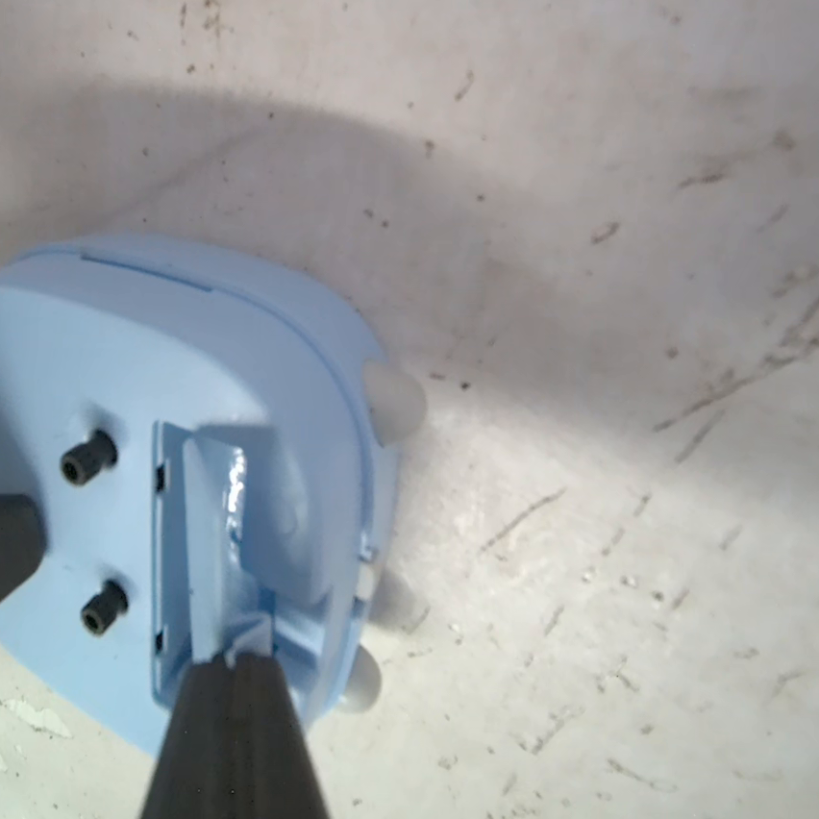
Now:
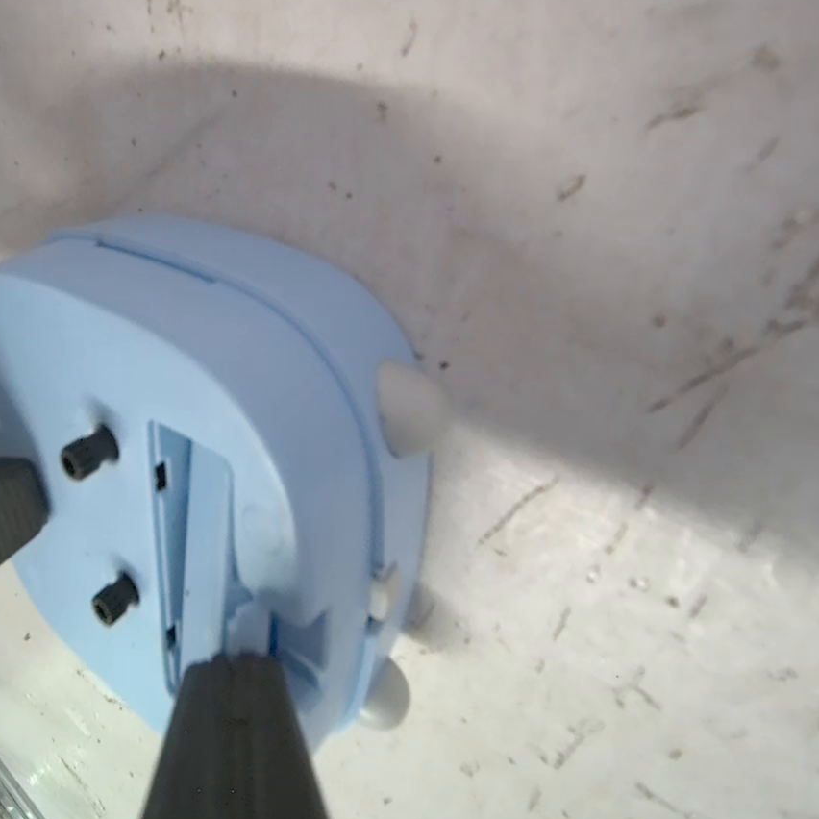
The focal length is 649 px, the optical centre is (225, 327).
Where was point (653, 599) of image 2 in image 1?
[641, 594]
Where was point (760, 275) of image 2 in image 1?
[762, 317]
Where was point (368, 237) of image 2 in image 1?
[400, 264]
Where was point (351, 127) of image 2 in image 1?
[395, 160]
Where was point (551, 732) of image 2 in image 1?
[532, 720]
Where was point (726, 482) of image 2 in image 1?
[715, 491]
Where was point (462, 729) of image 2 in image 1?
[444, 725]
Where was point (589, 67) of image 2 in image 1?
[633, 131]
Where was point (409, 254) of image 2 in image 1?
[440, 282]
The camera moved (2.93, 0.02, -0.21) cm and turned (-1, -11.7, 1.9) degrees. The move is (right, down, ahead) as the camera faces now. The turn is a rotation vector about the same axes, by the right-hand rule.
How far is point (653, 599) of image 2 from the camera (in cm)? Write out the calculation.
Same point in image 1: (641, 594)
Lens distortion: small, but non-square pixels can throw off triangulation
Depth by eye ≈ 9.6 cm
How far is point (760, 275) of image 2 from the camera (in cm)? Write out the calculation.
Same point in image 1: (762, 317)
Lens distortion: small
Without the rotation = (762, 317) rotated by (1, 11.7, -1.9) degrees = (1035, 277)
Shift in x = 1035 − 760 = 275 px
Pixels from centre = 1035 − 225 = 810 px
Depth = (focal length × move right − pixels from centre × move ahead) ÷ shift = (649 × 2.93 − 810 × (-0.21)) ÷ 275 = (1901.57 − (-170.1)) ÷ 275 = 2071.67 ÷ 275 = 7.5 cm
